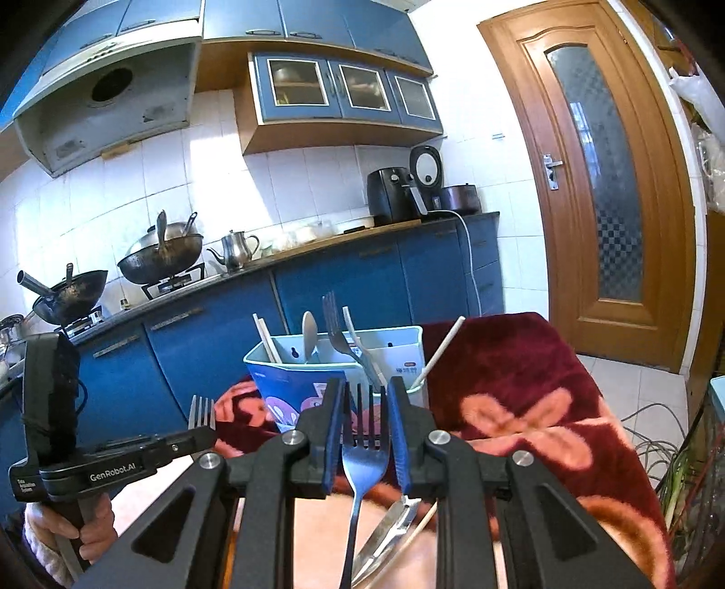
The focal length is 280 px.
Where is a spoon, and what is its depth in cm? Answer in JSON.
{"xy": [309, 333], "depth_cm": 29.3}
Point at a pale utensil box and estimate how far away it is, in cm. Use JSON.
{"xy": [399, 349], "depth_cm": 28.7}
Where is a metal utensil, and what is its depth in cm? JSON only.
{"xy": [390, 530], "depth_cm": 16.8}
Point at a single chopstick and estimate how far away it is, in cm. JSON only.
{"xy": [442, 346], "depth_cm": 21.7}
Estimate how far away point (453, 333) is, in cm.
20.8
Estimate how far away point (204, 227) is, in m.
1.01
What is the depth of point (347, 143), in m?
1.31
